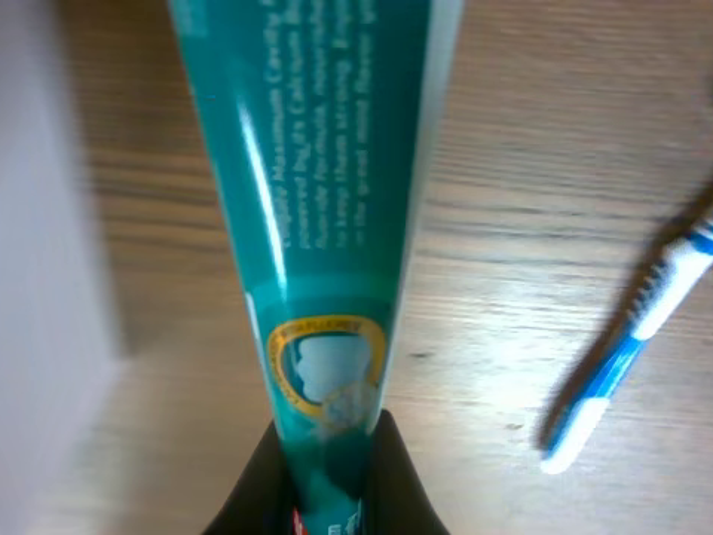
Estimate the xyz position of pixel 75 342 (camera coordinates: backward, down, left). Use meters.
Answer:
(-0.171, 0.028, 0.106)

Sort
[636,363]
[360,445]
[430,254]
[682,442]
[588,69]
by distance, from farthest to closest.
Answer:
[682,442] > [636,363] > [430,254] > [588,69] > [360,445]

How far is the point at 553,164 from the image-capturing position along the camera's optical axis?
163mm

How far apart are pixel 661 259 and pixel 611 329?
3.2 cm

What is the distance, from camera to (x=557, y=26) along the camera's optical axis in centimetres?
14.4

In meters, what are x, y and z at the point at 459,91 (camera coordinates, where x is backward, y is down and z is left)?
(-0.152, -0.054, -0.031)

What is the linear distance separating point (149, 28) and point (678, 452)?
0.902ft

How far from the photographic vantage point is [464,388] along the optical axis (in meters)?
0.212

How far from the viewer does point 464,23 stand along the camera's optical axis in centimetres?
14.2

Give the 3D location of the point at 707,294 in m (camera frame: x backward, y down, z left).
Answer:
(-0.190, 0.010, -0.128)

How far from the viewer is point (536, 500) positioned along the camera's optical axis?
24.9 cm

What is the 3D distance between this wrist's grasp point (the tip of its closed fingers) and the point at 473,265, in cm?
10.8

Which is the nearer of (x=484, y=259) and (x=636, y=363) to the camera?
(x=484, y=259)

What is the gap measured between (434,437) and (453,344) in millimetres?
54

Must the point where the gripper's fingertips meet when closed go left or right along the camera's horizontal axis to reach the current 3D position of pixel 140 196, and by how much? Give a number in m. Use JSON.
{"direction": "left", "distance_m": 0.068}

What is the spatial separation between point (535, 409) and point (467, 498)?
0.066m

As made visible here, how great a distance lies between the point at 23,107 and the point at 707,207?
22.1 cm

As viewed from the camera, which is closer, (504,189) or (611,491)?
(504,189)

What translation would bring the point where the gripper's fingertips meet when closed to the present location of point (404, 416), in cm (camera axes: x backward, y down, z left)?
(-12.6, 3.3, -3.1)

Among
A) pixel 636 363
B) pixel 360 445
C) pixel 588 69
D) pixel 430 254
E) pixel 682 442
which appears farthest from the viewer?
pixel 682 442

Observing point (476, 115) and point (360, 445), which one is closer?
point (360, 445)

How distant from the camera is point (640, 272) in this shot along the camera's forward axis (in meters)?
0.185

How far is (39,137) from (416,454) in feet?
0.667

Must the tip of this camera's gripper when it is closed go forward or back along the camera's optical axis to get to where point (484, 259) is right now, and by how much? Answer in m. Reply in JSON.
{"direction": "forward", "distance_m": 0.087}

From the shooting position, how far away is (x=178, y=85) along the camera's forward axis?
148 millimetres

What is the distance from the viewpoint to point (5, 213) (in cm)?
12.8

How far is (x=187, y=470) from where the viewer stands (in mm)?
240
